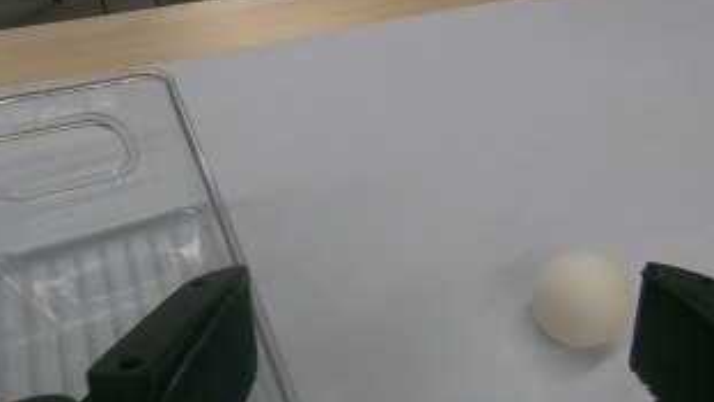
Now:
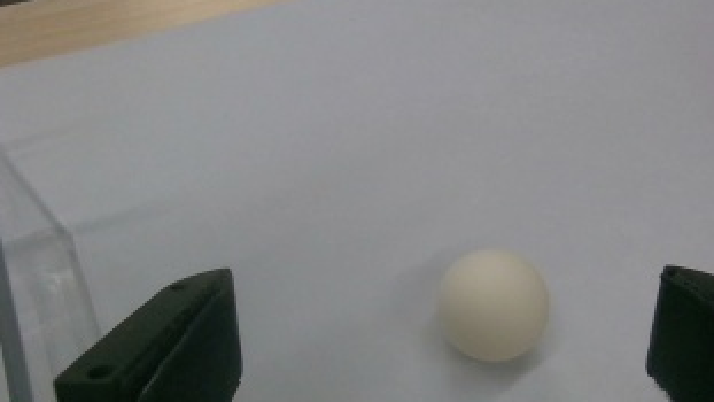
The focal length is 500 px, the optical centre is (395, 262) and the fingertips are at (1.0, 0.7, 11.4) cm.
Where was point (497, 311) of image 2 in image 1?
[590, 302]
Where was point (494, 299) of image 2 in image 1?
[588, 292]
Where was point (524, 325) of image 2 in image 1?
[609, 317]
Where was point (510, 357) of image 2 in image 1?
[597, 344]
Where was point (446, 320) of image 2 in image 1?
[539, 309]
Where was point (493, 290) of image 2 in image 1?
[582, 286]
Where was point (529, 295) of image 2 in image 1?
[615, 291]
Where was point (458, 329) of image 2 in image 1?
[549, 318]
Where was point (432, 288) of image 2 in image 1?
[528, 280]
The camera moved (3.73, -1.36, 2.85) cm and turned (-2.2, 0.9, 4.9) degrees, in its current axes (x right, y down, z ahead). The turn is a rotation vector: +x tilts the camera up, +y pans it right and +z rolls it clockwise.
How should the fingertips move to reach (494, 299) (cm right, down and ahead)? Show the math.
Match in image 1: (588, 292)
Lens distortion: small
Without the rotation = (588, 292) rotated by (2.2, -0.9, -4.9) degrees = (580, 257)
Shift in x = 580 - 494 = 86 px
Pixels from centre = 580 - 395 = 185 px
Depth = (focal length * move right - pixels from centre * move ahead) / shift = (500 * 3.73 - 185 * 2.85) / 86 = (1865 - 527.25) / 86 = 1337.75 / 86 = 15.6 cm
Right of the camera = (x - centre x) * depth / focal length = (494 - 395) * 15.6 / 500 = 3.1 cm
Down from the camera = (y - centre y) * depth / focal length = (299 - 262) * 15.6 / 500 = 1.2 cm
From the fingertips = (right, down, depth) - fingertips = (3.1, 1.2, 15.6) - (1.0, 0.7, 11.4) = (2.1, 0.5, 4.2) cm
Between the fingers? no
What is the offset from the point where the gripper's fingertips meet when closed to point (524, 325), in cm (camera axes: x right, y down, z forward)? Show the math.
Match in image 1: (609, 317)
Lens distortion: small
Without the rotation = (609, 317) rotated by (2.2, -0.9, -4.9) degrees = (602, 279)
Shift in x = 602 - 524 = 78 px
Pixels from centre = 602 - 395 = 207 px
Depth = (focal length * move right - pixels from centre * move ahead) / shift = (500 * 3.73 - 207 * 2.85) / 78 = (1865 - 589.95) / 78 = 1275.05 / 78 = 16.3 cm
Right of the camera = (x - centre x) * depth / focal length = (524 - 395) * 16.3 / 500 = 4.2 cm
Down from the camera = (y - centre y) * depth / focal length = (325 - 262) * 16.3 / 500 = 2.1 cm
From the fingertips = (right, down, depth) - fingertips = (4.2, 2.1, 16.3) - (1.0, 0.7, 11.4) = (3.2, 1.4, 4.9) cm
Between the fingers? no
